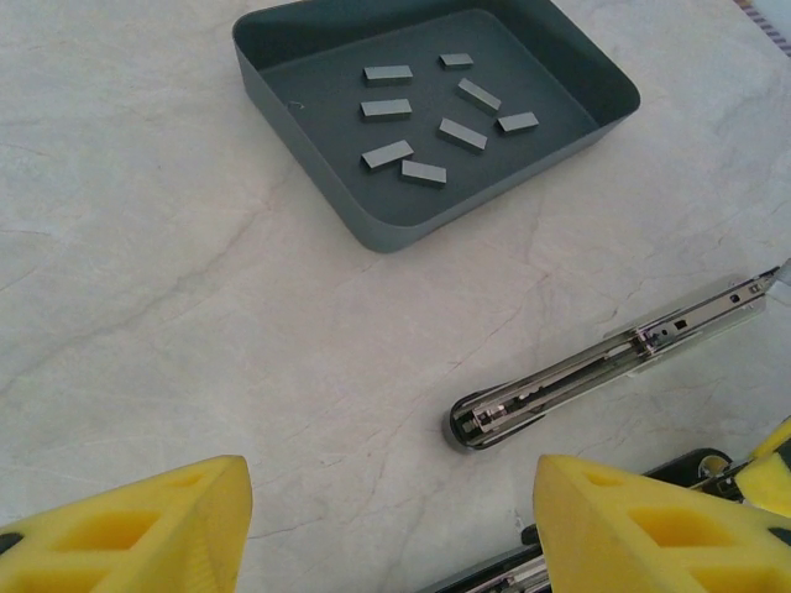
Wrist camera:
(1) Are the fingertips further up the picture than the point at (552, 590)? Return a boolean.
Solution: true
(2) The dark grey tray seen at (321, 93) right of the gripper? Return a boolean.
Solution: false
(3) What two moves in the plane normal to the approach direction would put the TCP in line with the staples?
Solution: 2.4 centimetres to the right and 0.4 centimetres up
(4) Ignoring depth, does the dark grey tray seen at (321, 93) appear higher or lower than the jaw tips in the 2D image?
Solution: higher
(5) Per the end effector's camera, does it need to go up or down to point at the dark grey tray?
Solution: up
